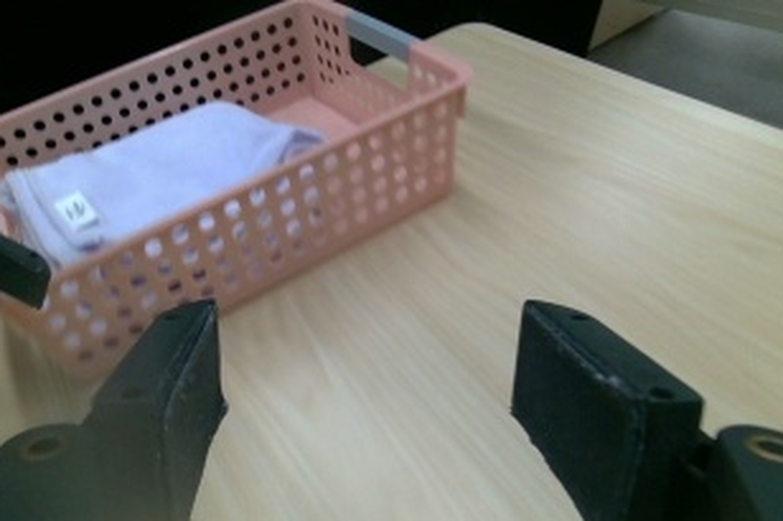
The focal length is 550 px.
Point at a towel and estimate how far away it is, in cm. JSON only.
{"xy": [151, 174], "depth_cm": 38.4}
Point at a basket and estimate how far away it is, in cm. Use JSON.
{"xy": [329, 202], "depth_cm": 32.4}
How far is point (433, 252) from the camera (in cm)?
34.3
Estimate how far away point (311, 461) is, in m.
0.264
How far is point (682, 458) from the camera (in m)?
0.069
